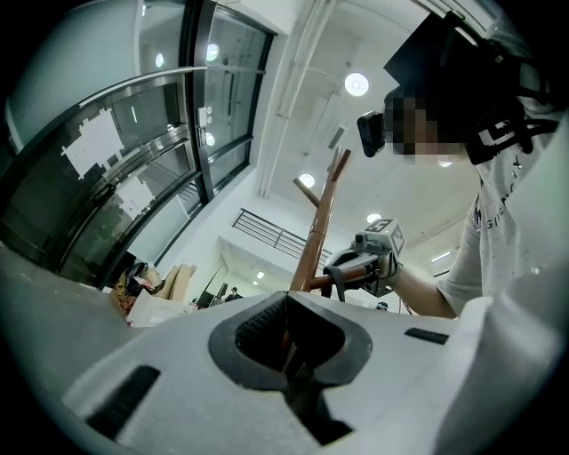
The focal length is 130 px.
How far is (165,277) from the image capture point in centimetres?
215.1

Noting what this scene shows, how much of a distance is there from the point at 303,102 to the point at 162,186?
4050 millimetres

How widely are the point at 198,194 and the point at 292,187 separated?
147.34 inches

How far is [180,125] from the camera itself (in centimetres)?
131.9

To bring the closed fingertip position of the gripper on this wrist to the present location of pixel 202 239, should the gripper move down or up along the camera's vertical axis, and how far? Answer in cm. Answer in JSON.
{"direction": "down", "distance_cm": 28.4}

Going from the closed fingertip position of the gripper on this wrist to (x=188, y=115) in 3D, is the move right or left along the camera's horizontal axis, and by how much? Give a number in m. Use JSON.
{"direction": "left", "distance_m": 1.380}

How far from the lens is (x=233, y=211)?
445.3 cm

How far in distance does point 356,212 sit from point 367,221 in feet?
2.451

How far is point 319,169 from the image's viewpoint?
14.797ft

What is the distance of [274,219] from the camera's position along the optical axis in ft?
17.906

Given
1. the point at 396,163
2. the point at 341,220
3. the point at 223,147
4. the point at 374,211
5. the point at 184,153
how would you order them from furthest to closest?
the point at 341,220 → the point at 374,211 → the point at 396,163 → the point at 223,147 → the point at 184,153

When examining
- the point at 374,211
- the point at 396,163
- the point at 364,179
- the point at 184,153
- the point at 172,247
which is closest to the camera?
the point at 184,153

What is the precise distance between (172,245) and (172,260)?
13.60 inches

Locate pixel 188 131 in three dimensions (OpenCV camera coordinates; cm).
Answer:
(-145.5, -143.5, 148.9)

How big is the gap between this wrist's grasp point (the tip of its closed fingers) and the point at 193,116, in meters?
2.484

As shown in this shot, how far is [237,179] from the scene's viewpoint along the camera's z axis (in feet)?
12.783

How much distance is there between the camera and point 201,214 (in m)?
2.966

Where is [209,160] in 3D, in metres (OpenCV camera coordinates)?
(-1.657, -1.451, 2.527)

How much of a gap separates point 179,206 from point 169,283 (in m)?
1.689

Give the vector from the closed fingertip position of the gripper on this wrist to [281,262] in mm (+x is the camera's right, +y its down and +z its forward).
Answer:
(-148, 1238, 4591)

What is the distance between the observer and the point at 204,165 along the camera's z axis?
227.8cm

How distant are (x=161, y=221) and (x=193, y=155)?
4.434 ft

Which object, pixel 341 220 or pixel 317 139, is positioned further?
pixel 341 220

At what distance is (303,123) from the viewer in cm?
347.5

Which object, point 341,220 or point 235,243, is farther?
point 341,220

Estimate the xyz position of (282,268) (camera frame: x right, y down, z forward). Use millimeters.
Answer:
(-110, 1531, 4719)

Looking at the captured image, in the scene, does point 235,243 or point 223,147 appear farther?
point 235,243
